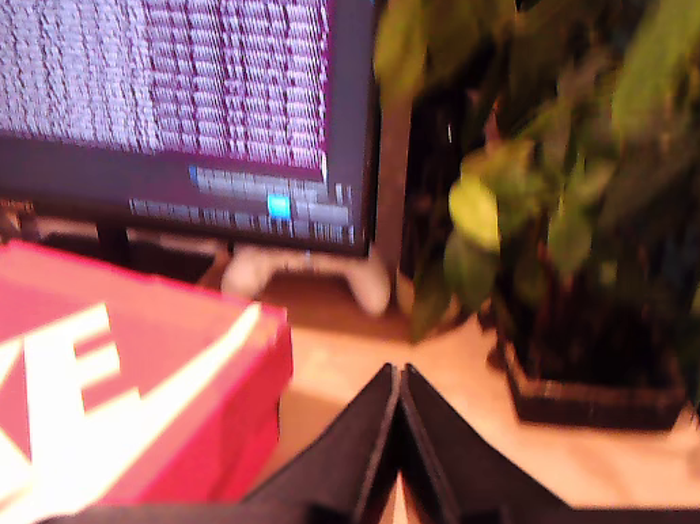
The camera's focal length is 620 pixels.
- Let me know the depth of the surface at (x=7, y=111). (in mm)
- 471 millimeters
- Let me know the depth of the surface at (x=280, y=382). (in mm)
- 400 millimeters
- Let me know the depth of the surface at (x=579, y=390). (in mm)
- 441 millimeters
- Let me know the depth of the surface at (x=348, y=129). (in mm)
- 416 millimeters
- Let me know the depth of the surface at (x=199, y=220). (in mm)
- 473 millimeters
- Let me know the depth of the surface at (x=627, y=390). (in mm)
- 438 millimeters
